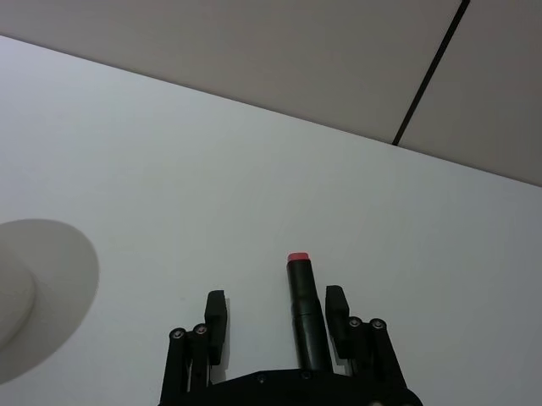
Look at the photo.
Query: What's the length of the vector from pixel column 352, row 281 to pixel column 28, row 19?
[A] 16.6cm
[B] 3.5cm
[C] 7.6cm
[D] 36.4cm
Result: [D]
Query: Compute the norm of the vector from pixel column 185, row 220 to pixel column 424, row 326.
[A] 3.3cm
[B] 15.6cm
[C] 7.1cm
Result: [B]
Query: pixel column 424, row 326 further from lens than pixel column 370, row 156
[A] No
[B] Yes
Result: [A]
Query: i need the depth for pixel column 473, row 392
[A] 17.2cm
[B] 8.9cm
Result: [A]
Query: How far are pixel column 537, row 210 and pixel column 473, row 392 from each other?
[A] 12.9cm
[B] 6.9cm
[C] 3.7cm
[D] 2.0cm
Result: [A]
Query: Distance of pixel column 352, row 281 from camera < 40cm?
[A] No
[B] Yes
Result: [B]
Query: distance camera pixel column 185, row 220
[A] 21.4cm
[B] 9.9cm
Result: [A]
